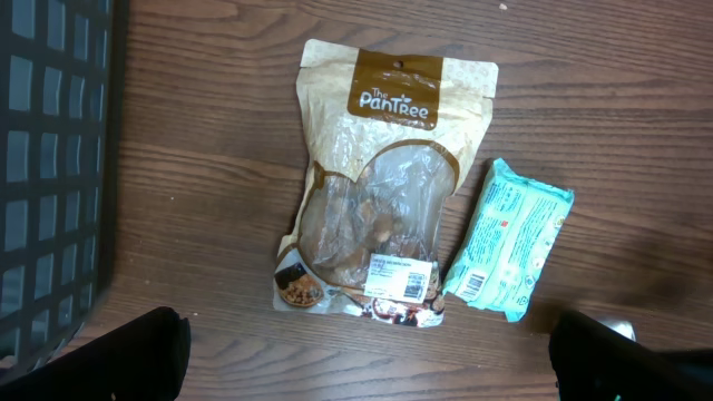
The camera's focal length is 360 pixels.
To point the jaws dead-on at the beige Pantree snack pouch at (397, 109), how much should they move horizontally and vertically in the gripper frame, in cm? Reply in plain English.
That's 3.0 cm to the right and 1.3 cm up.

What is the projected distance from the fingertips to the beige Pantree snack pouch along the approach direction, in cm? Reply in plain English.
I'd say 21.2 cm.

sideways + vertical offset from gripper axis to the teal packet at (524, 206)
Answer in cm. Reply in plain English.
In gripper coordinates, pointing the fingers straight at the teal packet at (524, 206) calls for a shift of 13.4 cm to the right and 6.0 cm down.

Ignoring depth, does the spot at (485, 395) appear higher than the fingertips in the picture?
No.

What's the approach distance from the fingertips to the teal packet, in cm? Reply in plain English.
I'd say 19.0 cm.

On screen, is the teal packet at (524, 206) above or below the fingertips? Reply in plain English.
The teal packet at (524, 206) appears above the fingertips in the 2D image.

